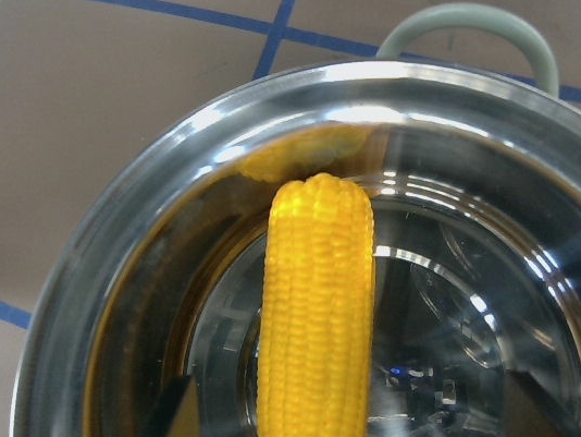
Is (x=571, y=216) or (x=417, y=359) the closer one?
(x=571, y=216)

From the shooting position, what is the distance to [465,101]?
0.182 meters

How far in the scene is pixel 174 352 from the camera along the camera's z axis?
234 mm

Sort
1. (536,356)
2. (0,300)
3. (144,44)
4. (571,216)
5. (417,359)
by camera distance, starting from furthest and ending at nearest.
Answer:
(144,44), (0,300), (417,359), (536,356), (571,216)

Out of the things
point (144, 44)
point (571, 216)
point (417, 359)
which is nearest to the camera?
point (571, 216)

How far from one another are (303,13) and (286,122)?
0.187 meters

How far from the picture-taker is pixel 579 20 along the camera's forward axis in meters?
0.312

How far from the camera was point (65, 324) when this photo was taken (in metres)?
0.182

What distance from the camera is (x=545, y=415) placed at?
119 millimetres

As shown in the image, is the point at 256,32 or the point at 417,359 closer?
the point at 417,359

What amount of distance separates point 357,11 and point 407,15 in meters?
0.034

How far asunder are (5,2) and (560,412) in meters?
0.461

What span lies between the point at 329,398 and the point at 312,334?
0.98 inches

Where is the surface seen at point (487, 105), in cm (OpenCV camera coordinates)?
(7.2, -4.1, 18.0)

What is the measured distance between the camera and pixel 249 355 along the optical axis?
0.831 feet

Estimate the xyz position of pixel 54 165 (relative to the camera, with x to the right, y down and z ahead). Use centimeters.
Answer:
(-16.4, -3.7, 35.5)

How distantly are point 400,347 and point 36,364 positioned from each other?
0.542 feet

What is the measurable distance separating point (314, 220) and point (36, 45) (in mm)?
300

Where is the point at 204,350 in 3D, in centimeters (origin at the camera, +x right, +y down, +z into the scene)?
(-4.2, 6.3, 24.7)

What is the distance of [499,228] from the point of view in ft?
0.715

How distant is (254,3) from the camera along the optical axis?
0.359 m

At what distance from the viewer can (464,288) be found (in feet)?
0.812

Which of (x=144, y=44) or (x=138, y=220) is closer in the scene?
(x=138, y=220)
